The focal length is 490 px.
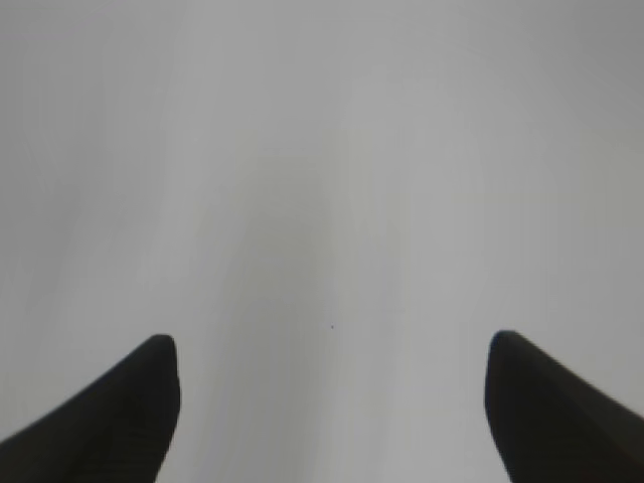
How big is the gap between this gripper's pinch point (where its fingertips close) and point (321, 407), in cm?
19.6

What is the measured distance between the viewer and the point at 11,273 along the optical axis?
1.063 ft

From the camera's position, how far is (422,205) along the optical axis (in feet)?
1.065

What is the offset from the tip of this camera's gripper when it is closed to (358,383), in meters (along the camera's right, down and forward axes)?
(0.020, 0.062, 0.183)

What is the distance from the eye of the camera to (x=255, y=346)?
310 mm

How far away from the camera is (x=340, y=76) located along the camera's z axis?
34.6 centimetres

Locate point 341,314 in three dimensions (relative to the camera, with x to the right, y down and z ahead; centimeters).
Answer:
(1.2, 5.6, 31.2)

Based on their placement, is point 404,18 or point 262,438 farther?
point 404,18

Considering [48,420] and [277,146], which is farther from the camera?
[277,146]

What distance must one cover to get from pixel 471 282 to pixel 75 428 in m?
0.269

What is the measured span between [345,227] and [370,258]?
0.026 m

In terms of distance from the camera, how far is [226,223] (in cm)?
32.7

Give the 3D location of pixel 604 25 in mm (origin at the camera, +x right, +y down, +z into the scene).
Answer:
(196, -138, 346)

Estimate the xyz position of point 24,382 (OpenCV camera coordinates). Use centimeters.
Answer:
(-18.4, 9.8, 31.0)

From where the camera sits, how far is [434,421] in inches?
11.70

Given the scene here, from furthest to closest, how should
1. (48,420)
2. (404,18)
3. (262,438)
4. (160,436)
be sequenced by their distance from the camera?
(404,18) > (262,438) > (160,436) > (48,420)

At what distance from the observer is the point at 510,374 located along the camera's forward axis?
0.346 feet

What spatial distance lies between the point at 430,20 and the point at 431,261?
0.171 metres

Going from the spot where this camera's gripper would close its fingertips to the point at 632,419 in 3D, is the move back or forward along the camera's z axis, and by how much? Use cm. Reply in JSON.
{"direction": "back", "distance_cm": 3.9}

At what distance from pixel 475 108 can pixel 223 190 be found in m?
0.179

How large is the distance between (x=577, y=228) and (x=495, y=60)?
0.414ft

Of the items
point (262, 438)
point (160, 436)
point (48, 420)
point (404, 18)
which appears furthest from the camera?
point (404, 18)

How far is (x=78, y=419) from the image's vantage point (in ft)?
0.271

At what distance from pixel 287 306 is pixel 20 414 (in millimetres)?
175

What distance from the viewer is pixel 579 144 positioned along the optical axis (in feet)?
1.081

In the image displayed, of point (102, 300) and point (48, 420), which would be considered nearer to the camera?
point (48, 420)

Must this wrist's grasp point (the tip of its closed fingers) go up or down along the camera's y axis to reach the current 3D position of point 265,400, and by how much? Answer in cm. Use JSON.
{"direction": "down", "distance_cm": 7.2}
